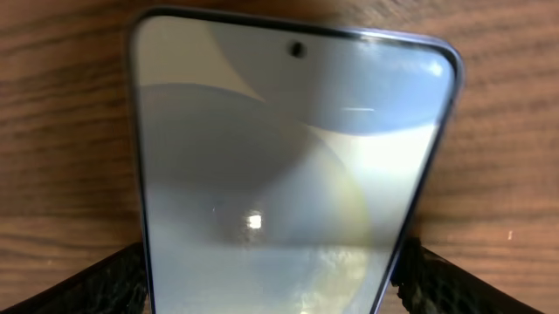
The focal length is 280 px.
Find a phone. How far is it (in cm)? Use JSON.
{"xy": [290, 112], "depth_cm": 6.5}
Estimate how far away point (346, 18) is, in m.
0.065
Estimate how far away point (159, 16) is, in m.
0.060
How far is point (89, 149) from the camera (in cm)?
8.0
